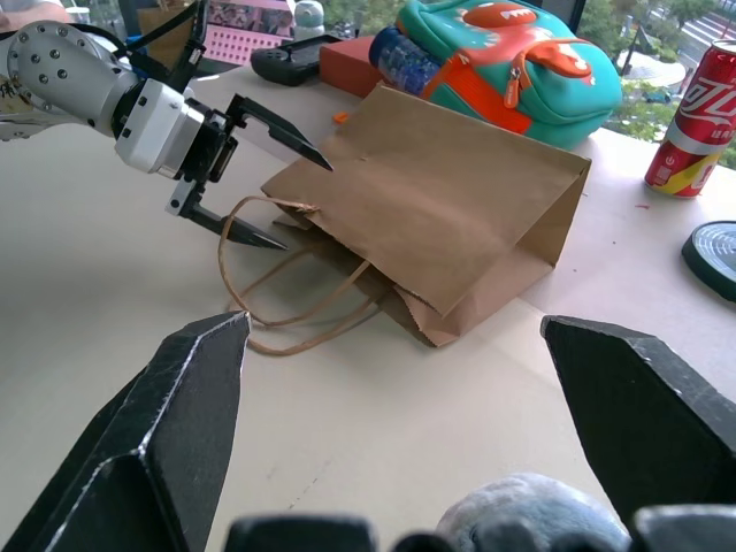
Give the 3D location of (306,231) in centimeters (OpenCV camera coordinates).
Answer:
(-5.2, -4.0, 40.9)

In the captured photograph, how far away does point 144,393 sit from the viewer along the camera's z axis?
66 millimetres

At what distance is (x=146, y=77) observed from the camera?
0.306 metres

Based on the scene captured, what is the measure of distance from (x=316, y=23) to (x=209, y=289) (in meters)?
0.699

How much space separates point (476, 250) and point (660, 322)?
0.166m

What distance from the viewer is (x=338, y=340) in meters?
0.316

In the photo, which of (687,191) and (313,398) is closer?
(313,398)

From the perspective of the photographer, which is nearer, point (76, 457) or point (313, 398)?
point (76, 457)

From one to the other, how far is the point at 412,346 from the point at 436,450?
0.253ft

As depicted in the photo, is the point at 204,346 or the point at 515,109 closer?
the point at 204,346

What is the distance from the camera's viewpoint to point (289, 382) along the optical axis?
289mm

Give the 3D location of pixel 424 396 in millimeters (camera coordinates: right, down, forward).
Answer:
(38, 75, 285)

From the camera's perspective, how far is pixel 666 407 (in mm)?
67

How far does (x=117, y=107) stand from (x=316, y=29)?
0.653m

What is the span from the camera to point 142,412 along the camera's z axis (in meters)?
0.062

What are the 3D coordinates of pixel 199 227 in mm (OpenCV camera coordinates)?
(-144, -43, 395)

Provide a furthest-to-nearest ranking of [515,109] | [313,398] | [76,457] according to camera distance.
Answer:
[515,109] > [313,398] > [76,457]

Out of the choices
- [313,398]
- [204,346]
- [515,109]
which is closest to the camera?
[204,346]

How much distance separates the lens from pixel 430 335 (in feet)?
1.034

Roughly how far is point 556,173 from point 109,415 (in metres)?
0.333

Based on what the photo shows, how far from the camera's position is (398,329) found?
1.075ft

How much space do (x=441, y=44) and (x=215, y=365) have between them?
0.507 m

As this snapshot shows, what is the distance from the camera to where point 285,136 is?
0.334m
